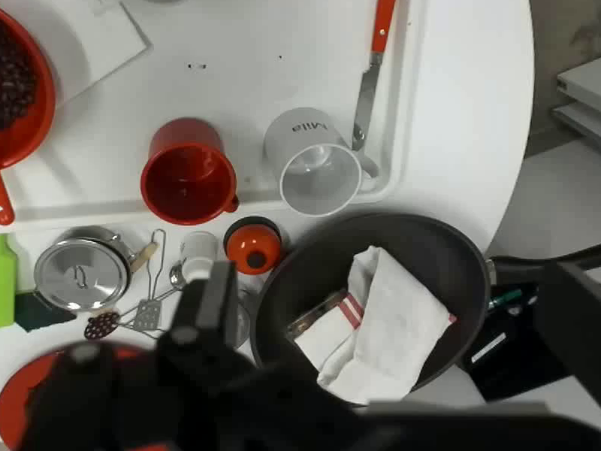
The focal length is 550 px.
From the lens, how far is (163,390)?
112 mm

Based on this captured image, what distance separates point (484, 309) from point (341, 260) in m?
0.20

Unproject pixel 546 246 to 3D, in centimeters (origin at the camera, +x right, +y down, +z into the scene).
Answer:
(50.6, 4.2, 115.7)

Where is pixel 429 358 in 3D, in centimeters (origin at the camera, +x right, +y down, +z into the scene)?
(17.4, 18.1, 75.6)

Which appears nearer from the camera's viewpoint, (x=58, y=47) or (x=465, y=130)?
(x=58, y=47)

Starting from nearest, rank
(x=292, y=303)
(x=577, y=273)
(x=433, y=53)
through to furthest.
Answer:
(x=577, y=273) < (x=433, y=53) < (x=292, y=303)

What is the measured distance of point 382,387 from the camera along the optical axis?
66.0cm

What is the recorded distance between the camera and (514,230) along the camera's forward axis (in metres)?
1.24

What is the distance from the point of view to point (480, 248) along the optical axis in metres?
0.74

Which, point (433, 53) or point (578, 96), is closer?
point (433, 53)

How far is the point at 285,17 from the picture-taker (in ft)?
1.77

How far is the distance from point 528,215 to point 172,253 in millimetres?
917

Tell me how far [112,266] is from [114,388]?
1.691ft

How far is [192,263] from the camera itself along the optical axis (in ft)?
1.96

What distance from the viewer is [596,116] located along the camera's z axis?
4.549 ft

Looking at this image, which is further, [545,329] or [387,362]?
[387,362]

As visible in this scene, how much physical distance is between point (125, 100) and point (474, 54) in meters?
0.37

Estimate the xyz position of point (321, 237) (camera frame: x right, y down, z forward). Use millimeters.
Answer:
(23, 13, 634)

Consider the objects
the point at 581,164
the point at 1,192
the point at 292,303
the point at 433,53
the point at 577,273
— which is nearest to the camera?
the point at 577,273

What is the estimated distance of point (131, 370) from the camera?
0.364ft

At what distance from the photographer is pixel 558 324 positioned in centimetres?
15.0

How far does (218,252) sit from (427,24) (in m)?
0.34

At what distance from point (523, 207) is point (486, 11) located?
81.5 centimetres
